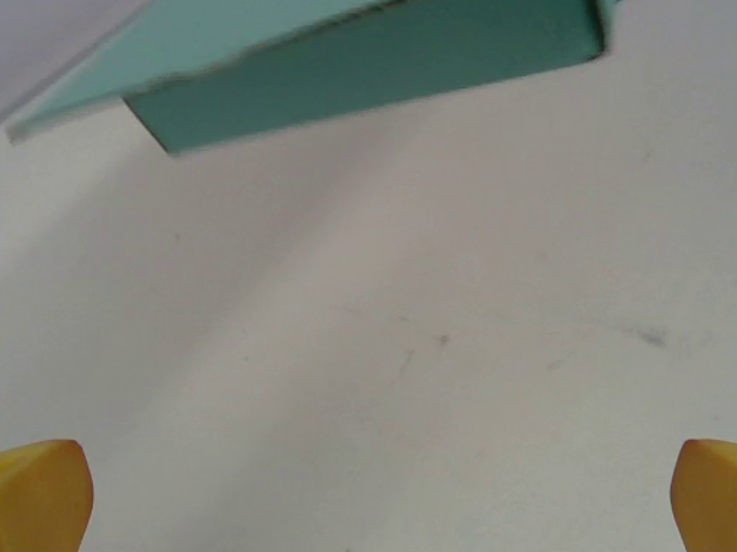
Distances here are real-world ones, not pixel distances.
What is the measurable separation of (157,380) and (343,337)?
0.381 feet

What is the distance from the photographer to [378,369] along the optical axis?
1.132ft

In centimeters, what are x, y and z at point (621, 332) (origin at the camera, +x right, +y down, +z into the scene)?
(14.9, 3.3, 33.9)

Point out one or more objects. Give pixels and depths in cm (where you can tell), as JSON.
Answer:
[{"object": "paper box", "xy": [384, 34]}, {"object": "bare tabletop", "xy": [473, 374], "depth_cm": 33.8}]

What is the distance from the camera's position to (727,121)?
41.7 cm

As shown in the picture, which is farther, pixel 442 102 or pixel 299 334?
pixel 442 102

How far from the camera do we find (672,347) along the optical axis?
1.088ft

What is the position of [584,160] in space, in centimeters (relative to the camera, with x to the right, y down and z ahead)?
(15.6, -8.4, 41.3)

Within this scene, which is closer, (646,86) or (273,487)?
(273,487)

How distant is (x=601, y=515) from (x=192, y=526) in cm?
21.0

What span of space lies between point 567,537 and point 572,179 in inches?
9.27

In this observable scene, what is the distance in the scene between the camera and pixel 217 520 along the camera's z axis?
30.9 cm

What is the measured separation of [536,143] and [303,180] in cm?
17.7

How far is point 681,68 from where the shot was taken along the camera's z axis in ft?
1.483

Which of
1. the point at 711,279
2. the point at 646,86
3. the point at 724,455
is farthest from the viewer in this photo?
the point at 646,86

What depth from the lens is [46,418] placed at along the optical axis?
35.1cm

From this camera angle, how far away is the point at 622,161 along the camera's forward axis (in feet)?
1.340

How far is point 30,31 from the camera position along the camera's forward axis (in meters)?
0.531
